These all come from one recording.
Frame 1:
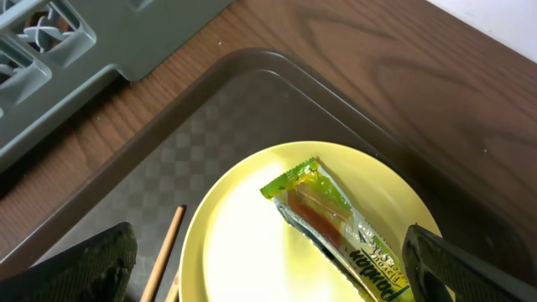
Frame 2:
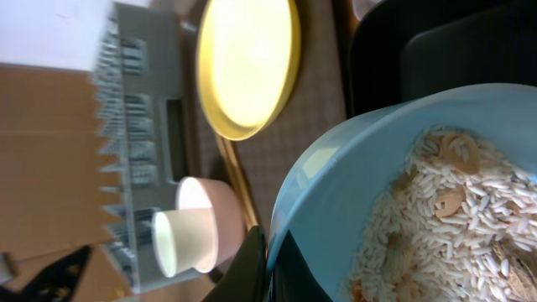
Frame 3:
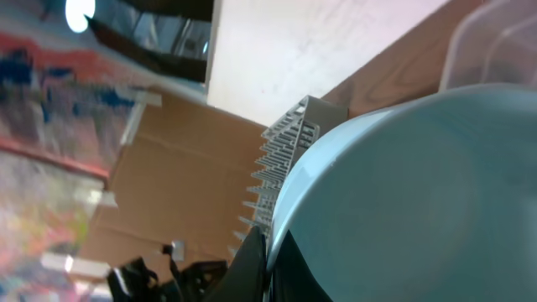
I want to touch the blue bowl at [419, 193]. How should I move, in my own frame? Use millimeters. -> Seen from the gripper's frame, the fingertips reach the blue bowl at [419, 193] by moving 68 millimeters to the right, 4 millimeters up and 29 millimeters forward.
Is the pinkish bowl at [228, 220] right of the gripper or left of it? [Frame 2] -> To grasp the pinkish bowl at [228, 220], the jaws have to slide left.
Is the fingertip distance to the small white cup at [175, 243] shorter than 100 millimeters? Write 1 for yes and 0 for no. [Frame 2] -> 0
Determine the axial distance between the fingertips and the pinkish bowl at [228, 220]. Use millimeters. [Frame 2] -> The axial distance from the jaws to the pinkish bowl at [228, 220] is 179 millimeters.
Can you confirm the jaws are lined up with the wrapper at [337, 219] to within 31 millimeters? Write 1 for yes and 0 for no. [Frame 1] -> 0
